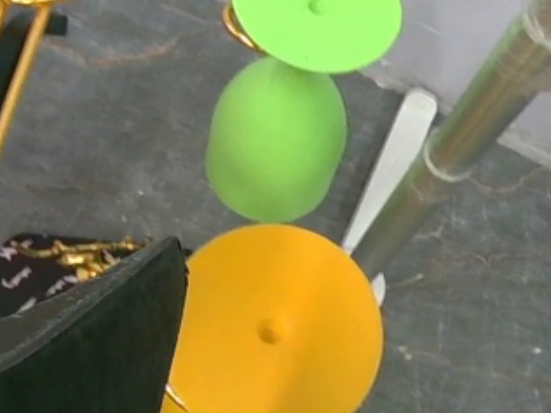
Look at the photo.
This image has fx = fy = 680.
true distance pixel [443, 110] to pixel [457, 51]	0.07 m
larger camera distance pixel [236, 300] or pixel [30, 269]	pixel [30, 269]
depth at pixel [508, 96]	0.22 m
